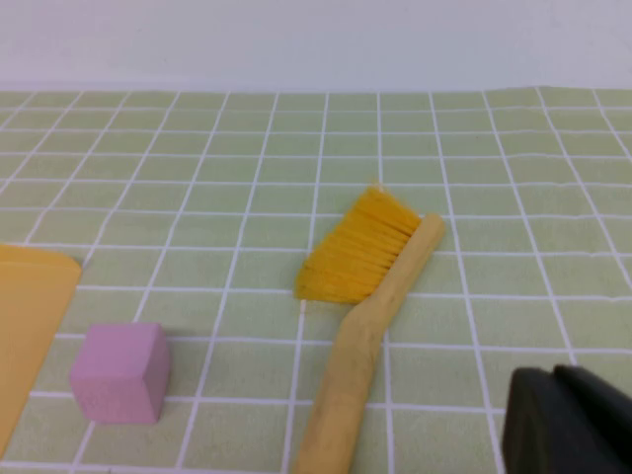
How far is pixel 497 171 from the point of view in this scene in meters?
0.466

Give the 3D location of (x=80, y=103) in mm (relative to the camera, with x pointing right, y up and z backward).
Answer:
(-219, 137, -565)

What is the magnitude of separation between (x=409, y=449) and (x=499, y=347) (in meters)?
0.084

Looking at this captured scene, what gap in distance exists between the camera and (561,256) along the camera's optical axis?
39.0 centimetres

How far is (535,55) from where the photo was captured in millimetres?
550

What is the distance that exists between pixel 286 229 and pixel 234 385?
5.26 inches

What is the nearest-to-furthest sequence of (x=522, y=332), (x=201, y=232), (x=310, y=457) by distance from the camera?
(x=310, y=457) < (x=522, y=332) < (x=201, y=232)

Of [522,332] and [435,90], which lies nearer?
[522,332]

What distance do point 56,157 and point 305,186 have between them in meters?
0.208

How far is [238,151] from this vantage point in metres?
0.497

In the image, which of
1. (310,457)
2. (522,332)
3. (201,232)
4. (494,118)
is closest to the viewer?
(310,457)

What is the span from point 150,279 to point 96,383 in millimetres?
108

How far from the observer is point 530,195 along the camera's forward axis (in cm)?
44.2

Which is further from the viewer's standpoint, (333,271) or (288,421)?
(333,271)

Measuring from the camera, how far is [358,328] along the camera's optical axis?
1.071 feet

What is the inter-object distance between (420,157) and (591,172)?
0.129m

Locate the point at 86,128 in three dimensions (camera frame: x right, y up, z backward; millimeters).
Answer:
(-200, 106, -529)

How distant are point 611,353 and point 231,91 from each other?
0.404 meters

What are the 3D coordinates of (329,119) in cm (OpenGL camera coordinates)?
(1.3, 11.6, -53.5)

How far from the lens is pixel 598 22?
1.726 ft

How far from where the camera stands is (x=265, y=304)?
36.1 centimetres

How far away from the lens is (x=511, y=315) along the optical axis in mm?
351

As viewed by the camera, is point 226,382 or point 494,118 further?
point 494,118
